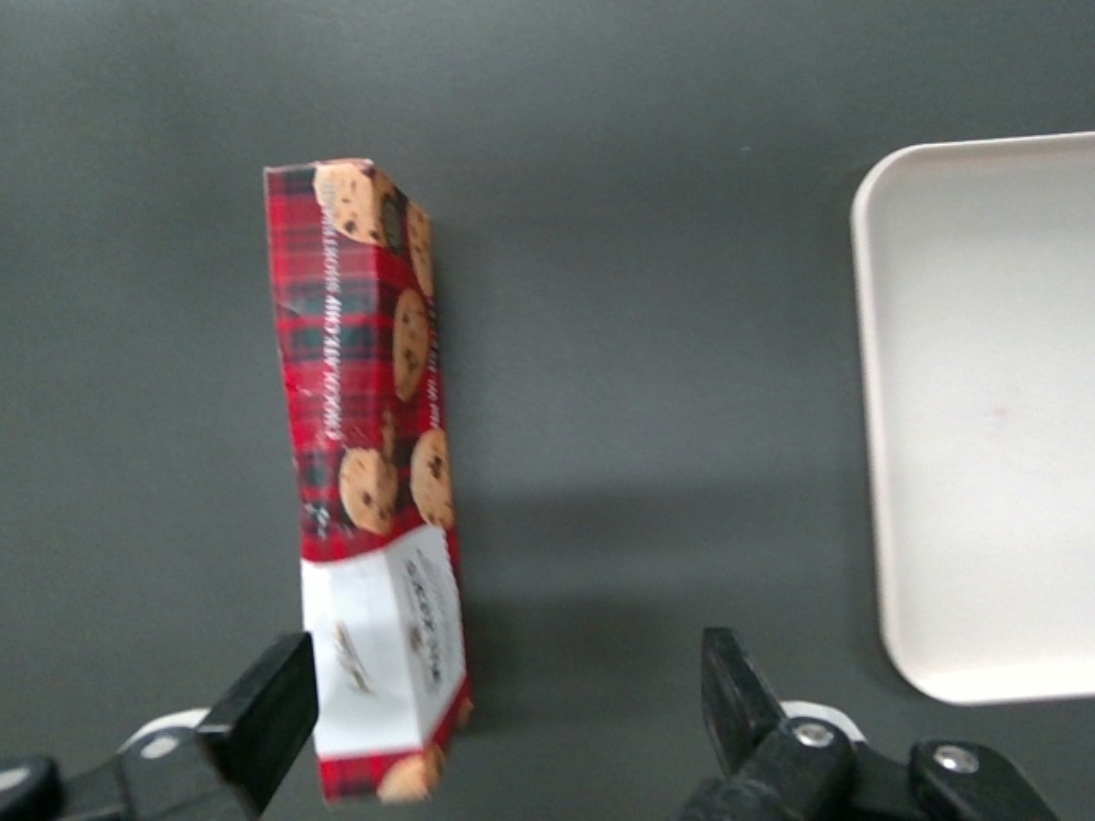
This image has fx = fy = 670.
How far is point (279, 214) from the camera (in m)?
0.23
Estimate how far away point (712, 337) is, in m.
0.31
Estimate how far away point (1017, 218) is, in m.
0.31
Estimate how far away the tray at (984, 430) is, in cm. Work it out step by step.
True size ≈ 26.5 cm
Edges: (973, 142), (973, 702)
Apparent size = 702 - 142 = 560 px
Distance from the camera = focal length · true size / apparent size = 670 · 26.5 / 560 = 31.7 cm
